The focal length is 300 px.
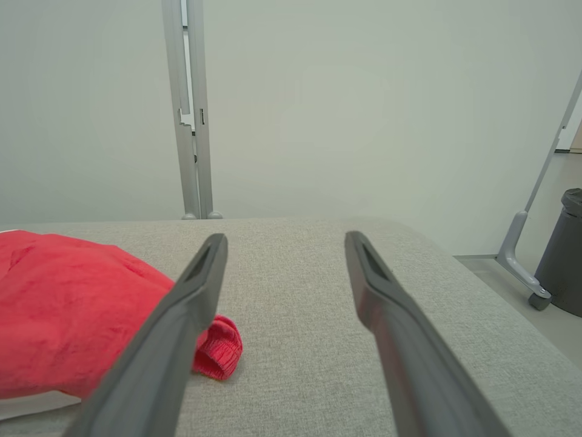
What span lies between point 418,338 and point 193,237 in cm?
38.7

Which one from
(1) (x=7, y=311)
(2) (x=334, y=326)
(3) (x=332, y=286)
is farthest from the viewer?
(3) (x=332, y=286)

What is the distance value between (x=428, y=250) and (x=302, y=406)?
32.4cm

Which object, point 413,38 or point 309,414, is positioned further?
point 413,38

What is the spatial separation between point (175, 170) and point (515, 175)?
37.64 inches

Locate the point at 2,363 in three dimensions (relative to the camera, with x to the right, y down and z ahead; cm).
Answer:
(-17.2, 8.7, 16.2)

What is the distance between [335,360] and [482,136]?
2.680ft

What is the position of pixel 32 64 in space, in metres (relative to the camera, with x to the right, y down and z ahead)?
(-0.528, -0.315, 0.561)

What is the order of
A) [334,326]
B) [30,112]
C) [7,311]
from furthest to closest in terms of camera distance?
[30,112] → [334,326] → [7,311]

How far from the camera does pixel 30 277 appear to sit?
206mm

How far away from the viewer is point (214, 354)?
21.7 cm

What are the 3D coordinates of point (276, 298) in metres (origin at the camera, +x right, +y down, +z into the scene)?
(-0.015, 0.084, 0.312)

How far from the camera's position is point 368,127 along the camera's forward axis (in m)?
0.757

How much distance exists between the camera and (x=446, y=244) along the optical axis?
3.173 ft

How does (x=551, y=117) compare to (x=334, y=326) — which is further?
(x=551, y=117)

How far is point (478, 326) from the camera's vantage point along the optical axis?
312mm

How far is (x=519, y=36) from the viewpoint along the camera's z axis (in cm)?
71.8

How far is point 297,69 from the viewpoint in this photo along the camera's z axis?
2.200ft

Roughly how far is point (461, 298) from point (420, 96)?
1.865 feet

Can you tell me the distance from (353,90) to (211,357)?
67.2 centimetres

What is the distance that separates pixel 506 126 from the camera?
0.819m

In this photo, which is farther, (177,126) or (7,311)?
(177,126)

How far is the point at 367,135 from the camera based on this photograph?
76.6cm
